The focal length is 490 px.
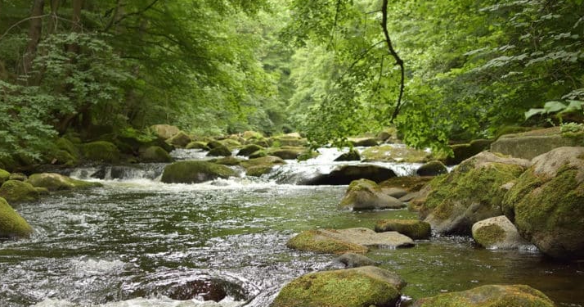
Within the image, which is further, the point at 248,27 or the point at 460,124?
the point at 248,27

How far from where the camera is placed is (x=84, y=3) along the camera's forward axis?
1671 cm

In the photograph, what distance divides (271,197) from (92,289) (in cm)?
710

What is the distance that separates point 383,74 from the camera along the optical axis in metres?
5.91

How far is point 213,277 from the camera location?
518 centimetres

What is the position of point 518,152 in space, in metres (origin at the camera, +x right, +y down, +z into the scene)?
(4.35, -0.02, 9.44)

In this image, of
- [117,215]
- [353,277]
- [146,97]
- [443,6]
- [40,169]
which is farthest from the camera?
[146,97]

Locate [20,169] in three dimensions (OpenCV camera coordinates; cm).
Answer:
(-824, 50, 1478)

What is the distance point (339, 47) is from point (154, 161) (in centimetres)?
1518

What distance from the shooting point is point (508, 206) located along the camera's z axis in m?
6.02

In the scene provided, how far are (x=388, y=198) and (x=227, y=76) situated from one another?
741 cm

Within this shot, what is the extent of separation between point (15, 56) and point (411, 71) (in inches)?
571

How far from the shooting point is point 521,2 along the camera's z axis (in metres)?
4.82

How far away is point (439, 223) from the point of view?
762cm

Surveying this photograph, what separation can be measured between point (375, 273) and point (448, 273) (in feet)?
3.41

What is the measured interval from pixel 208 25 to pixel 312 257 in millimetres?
11904

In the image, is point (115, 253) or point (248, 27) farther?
point (248, 27)

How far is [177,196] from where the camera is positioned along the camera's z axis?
476 inches

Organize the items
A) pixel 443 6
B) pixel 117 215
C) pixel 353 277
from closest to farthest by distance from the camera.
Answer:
1. pixel 353 277
2. pixel 443 6
3. pixel 117 215

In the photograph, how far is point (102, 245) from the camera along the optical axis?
6814 mm

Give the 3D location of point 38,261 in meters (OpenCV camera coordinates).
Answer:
(-3.05, 1.30, 5.86)

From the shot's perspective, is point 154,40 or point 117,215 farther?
point 154,40

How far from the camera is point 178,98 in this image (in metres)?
17.5
